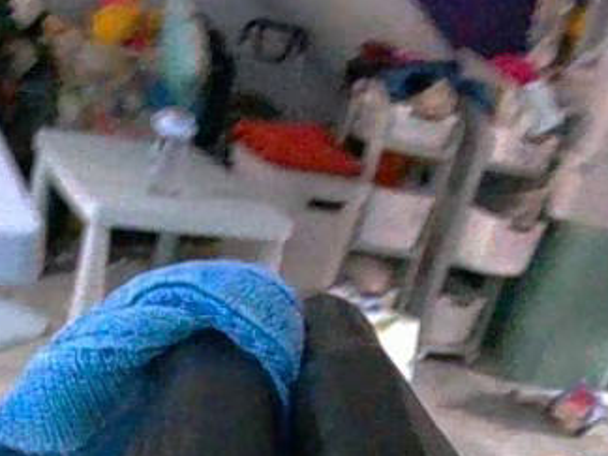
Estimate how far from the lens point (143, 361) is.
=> Seen from the camera, point (143, 361) lies at a depth of 78mm.
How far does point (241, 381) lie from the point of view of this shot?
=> Measured from the camera, point (241, 381) is 71mm away.
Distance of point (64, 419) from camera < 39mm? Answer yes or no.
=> no
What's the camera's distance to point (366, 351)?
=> The depth of point (366, 351) is 80mm.
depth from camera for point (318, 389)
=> Point (318, 389) lies at roughly 73mm from the camera.
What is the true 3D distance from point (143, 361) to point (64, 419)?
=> The direct distance between point (143, 361) and point (64, 419) works out to 12mm.
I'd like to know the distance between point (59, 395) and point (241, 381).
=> The segment joining point (59, 395) and point (241, 381) has a length of 23mm.
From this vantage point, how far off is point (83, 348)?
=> Along the camera's viewing axis, point (83, 348) is 80mm out.
